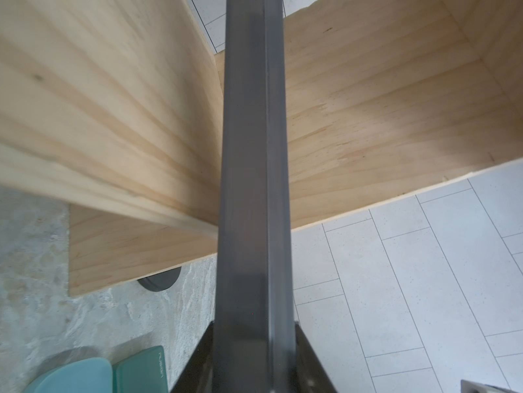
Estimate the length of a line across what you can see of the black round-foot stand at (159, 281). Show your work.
Physical size ≈ 6.0 cm
Edges: (143, 286), (178, 276)
Size in pixels = √((178 − 143)² + (286 − 276)²) = 36 px
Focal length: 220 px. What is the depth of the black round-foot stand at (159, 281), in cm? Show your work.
Distance from the camera = focal length × physical size ÷ size in pixels = 220 × 6.0 ÷ 36 = 36.7 cm
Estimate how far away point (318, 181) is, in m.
0.170
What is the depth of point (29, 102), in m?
0.050
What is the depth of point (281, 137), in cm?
9.8
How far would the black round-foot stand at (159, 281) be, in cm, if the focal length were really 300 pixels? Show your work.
Distance from the camera = focal length × physical size ÷ size in pixels = 300 × 6.0 ÷ 36 = 50.0 cm
